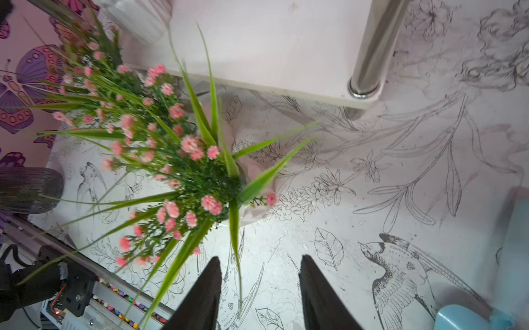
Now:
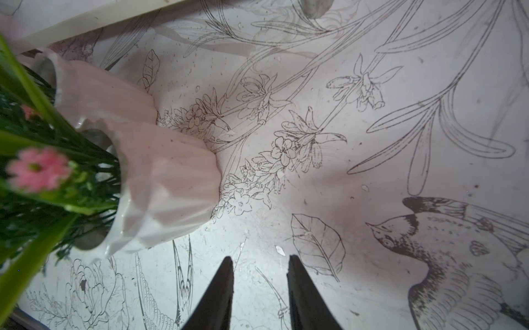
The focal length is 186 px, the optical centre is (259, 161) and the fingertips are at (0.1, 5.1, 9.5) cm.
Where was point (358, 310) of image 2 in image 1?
[345, 287]
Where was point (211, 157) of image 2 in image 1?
[271, 181]
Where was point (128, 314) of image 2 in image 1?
[185, 269]
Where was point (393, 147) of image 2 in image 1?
[380, 205]
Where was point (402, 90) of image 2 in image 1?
[390, 176]
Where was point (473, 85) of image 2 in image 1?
[423, 185]
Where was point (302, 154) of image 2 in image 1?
[329, 195]
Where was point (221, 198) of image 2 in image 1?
[272, 208]
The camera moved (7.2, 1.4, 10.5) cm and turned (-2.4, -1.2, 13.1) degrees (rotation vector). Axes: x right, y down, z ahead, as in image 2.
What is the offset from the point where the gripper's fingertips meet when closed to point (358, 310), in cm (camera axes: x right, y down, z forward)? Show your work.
In image 1: (345, 287)
Lens distortion: small, but non-square pixels can throw off triangulation
Estimated depth ≈ 12.2 cm
Right of the camera ≈ 6.5 cm
Down from the camera ≈ 9.1 cm
Offset = (right, down, depth) - fingertips = (6.5, 9.1, 12.2) - (0.1, 5.1, 9.5) = (6.4, 4.0, 2.7) cm
Would the fingertips close on that exact spot? no
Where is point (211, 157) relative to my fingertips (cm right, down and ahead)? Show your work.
In image 1: (271, 181)
Lens distortion: small
Without the rotation = (271, 181) rotated by (2.4, 1.2, -13.1) degrees = (278, 170)
Disparity in x = 278 - 211 = 67 px
Pixels from centre = 278 - 259 = 19 px
Depth = (focal length * move right - pixels from centre * move ahead) / disparity = (186 * 7.2 - 19 * 10.5) / 67 = (1339.2 - 199.5) / 67 = 1139.7 / 67 = 17.0 cm
Right of the camera = (x - centre x) * depth / focal length = (211 - 259) * 17.0 / 186 = -4.4 cm
Down from the camera = (y - centre y) * depth / focal length = (157 - 161) * 17.0 / 186 = -0.4 cm
Offset = (right, down, depth) - fingertips = (-4.4, -0.4, 17.0) - (0.1, 5.1, 9.5) = (-4.5, -5.5, 7.5) cm
Would the fingertips close on that exact spot? no
